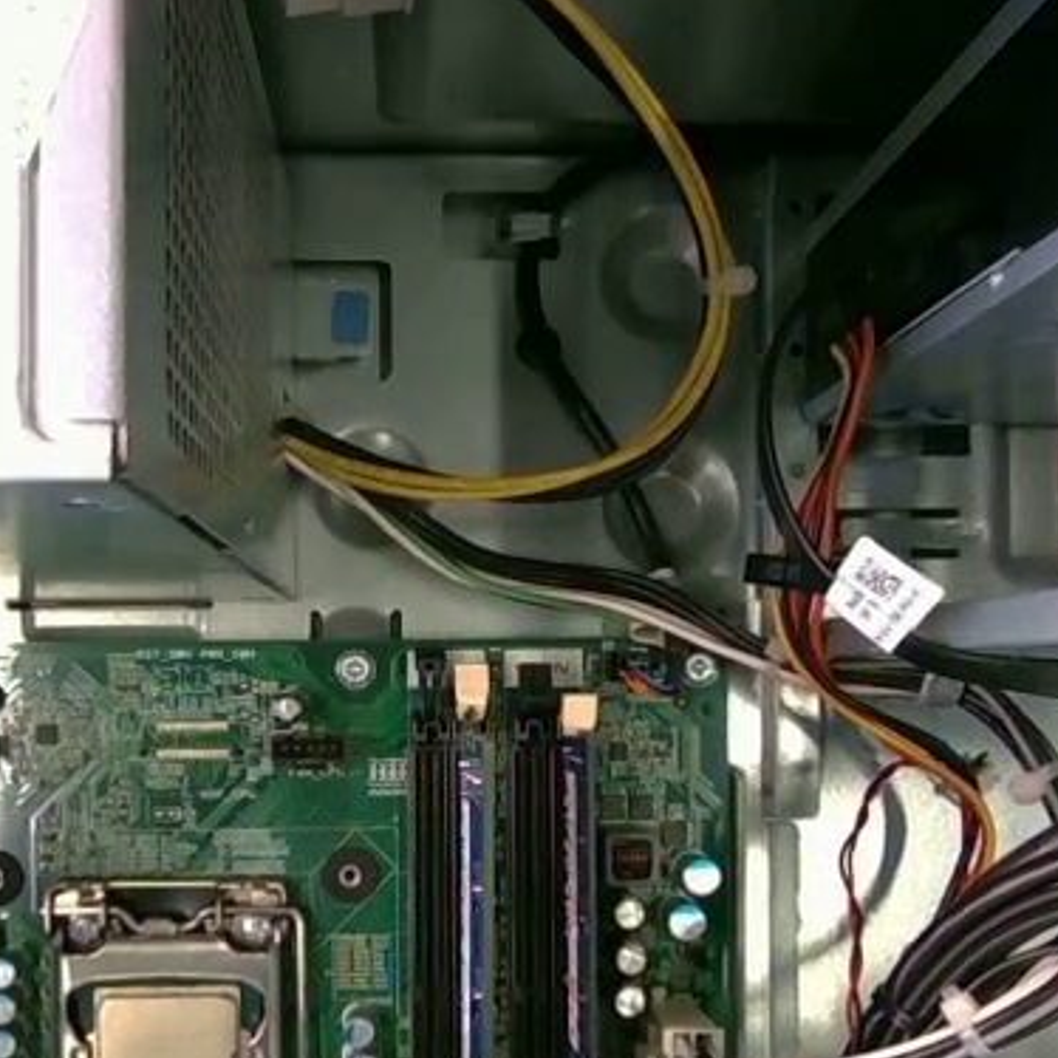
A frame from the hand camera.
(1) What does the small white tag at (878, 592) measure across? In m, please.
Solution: Probably around 0.013 m.
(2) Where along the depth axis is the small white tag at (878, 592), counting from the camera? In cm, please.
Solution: 15.8 cm, roughly.
